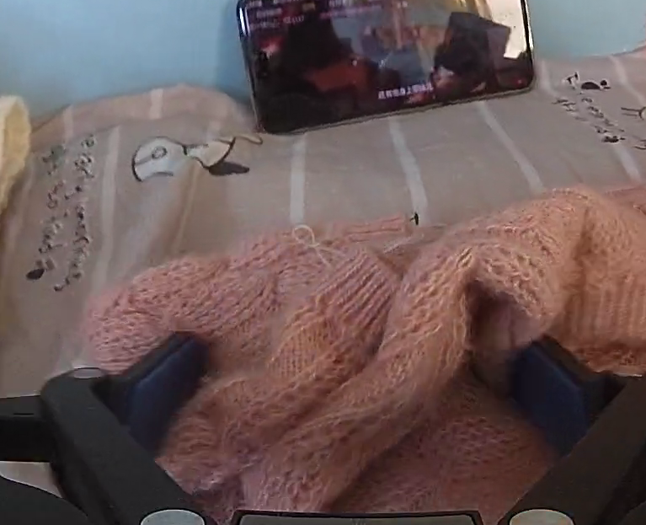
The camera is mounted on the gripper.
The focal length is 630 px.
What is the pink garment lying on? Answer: on a striped sheet
point x=53, y=53 further than 71 centimetres from cam Answer: no
How much distance separates the camera from point x=45, y=305? Say it as you would aloud. Answer: twenty-two centimetres
Which of point x=16, y=305 or point x=40, y=147 is the shorter distance from the camera? Answer: point x=16, y=305
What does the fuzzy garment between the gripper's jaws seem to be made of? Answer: It seems to be made of knitted yarn.
Let me check the distance from the phone located at x=387, y=47 to the striped bedsheet located at x=358, y=157. Say it as you would aloud. Answer: eight centimetres
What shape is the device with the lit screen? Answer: It is a rectangle with rounded corners.
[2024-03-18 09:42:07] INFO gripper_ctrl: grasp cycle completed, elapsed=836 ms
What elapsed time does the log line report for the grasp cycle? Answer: The log reports an elapsed time of 836 ms.
